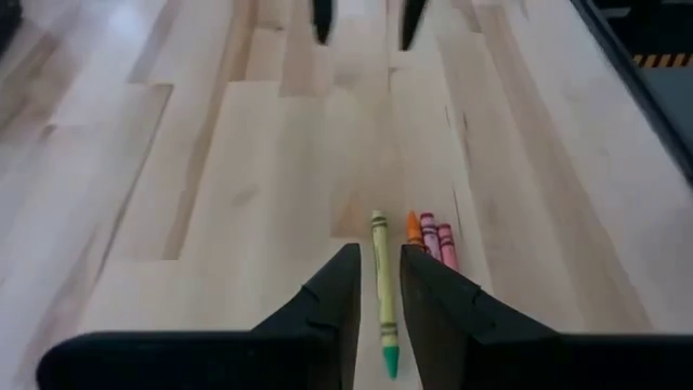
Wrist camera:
How far in front of the end effector tip, along its axis, is the orange crayon near (x=413, y=220)?
=> ~95mm
How far in front of the end effector tip, along its axis, is the yellow-green crayon near (x=379, y=222)?
=> ~96mm
is it lined up with the orange crayon near (x=413, y=220) within 20mm or not
Write 1 for yes and 0 for no.
=> 0
